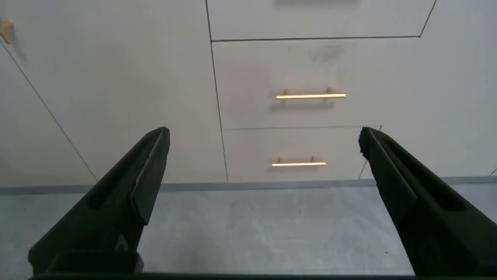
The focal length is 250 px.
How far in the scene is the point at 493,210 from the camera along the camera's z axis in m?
0.74

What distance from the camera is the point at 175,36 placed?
0.45 metres

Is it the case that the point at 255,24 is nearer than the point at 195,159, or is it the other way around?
the point at 255,24

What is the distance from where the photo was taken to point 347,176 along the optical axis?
76.7 cm

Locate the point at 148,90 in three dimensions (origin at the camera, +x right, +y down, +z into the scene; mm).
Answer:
(-205, -100, 520)

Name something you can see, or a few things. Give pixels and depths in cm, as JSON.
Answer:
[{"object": "drawers", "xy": [310, 74], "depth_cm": 51.9}]

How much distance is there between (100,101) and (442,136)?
847 millimetres

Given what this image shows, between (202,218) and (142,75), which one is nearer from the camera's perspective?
(142,75)

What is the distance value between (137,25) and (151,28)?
2.3 cm

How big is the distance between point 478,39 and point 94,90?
30.17 inches

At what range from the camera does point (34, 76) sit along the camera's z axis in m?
0.48

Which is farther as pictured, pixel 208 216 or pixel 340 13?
pixel 208 216

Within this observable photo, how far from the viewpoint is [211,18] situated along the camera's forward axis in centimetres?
43.3

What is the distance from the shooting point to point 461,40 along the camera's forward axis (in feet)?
1.61

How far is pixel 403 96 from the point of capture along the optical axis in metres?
0.57

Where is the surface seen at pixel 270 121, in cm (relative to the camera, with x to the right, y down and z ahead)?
(5.4, -4.2, 59.7)

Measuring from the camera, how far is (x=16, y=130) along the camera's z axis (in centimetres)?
56.7

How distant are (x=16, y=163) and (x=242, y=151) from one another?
22.74 inches
